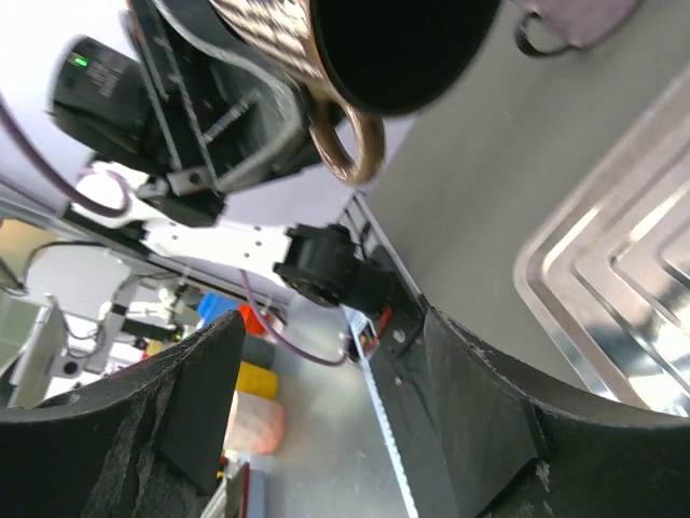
Would a straight-line move of 6cm from the gripper's fingertips be enough to reach the mug located at (380,58)?
No

To get to the handle located at (356,172), does the mug located at (380,58) need to travel up or down in the frame?
Down

